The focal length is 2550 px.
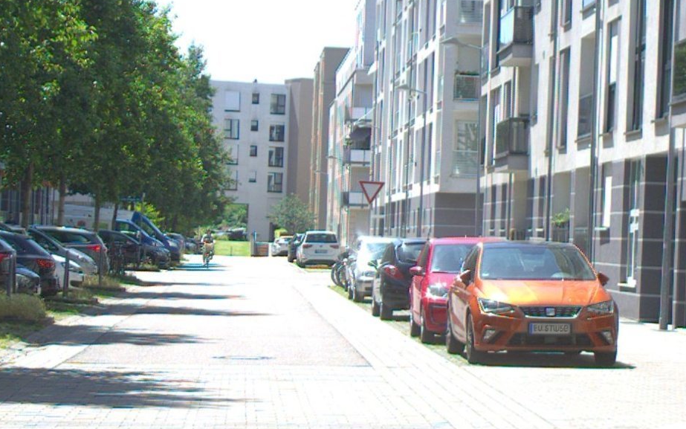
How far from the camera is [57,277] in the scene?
4473 cm

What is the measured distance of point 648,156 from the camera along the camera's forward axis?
49.3m

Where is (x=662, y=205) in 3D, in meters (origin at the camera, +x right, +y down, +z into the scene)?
(6.04, -0.16, 48.53)

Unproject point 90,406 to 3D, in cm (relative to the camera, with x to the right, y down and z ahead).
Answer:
(-216, 163, 2168)

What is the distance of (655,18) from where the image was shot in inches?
1940

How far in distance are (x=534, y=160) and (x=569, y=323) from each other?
3650 cm

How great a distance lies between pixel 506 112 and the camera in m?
79.6

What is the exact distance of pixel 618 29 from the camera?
2157 inches

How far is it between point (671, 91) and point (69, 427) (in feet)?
94.9

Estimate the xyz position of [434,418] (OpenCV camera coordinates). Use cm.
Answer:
(74, 164, 2066)

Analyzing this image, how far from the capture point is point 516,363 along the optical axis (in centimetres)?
2963

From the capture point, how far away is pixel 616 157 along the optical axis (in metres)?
53.1

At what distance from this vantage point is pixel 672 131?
153ft

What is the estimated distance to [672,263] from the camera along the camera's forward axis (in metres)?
46.7

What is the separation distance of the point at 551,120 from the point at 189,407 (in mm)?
44360
